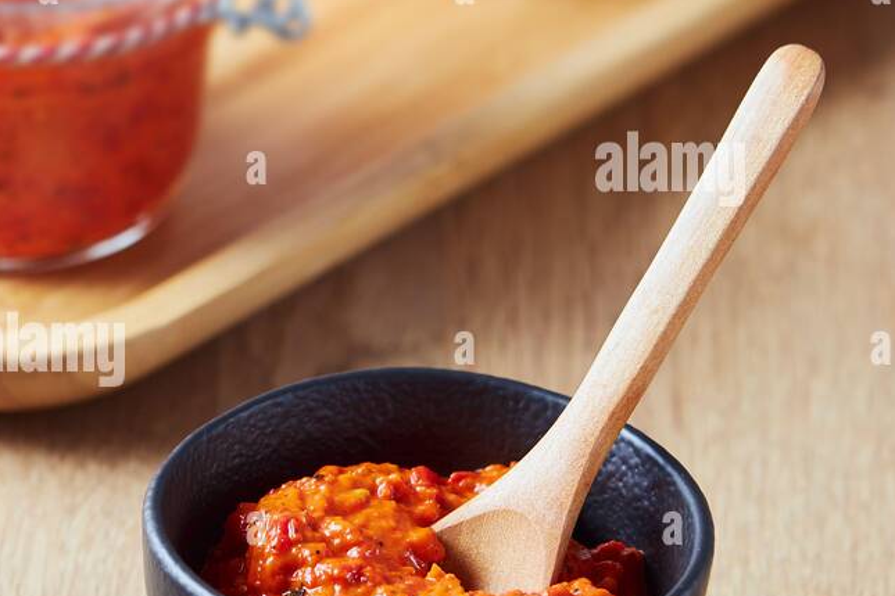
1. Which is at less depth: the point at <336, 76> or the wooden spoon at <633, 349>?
The wooden spoon at <633, 349>
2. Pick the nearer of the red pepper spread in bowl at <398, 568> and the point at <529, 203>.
The red pepper spread in bowl at <398, 568>
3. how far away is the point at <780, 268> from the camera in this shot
0.756 metres
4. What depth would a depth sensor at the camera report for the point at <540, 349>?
0.724 metres
